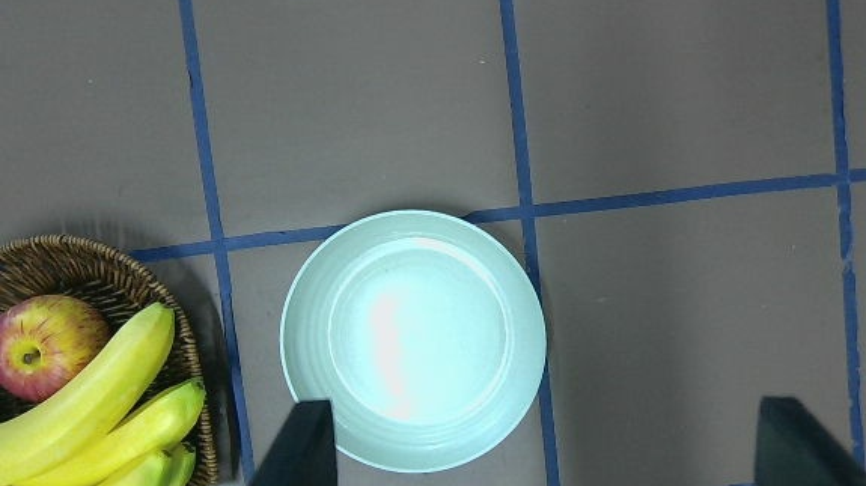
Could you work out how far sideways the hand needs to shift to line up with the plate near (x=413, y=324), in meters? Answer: Best guess: 0.081 m to the left.
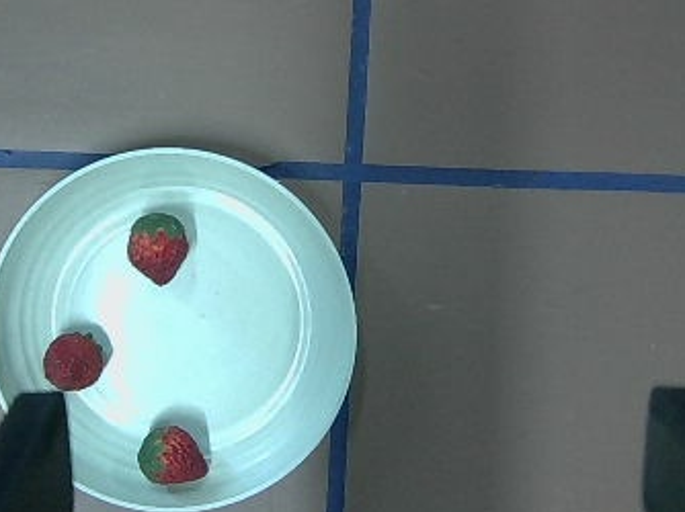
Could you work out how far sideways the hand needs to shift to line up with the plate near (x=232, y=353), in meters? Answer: Best guess: 0.049 m to the left.
